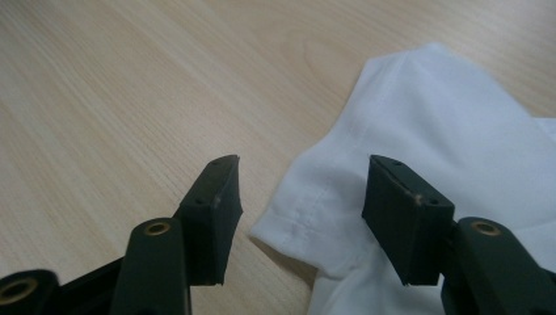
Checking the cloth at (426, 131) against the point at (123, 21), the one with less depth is the cloth at (426, 131).
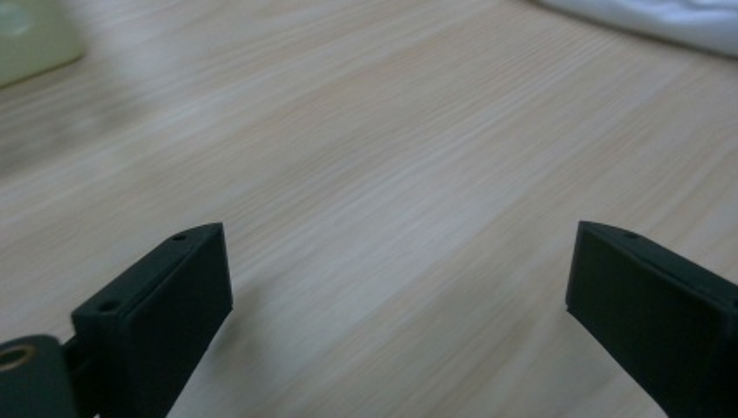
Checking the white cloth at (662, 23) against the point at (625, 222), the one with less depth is the point at (625, 222).
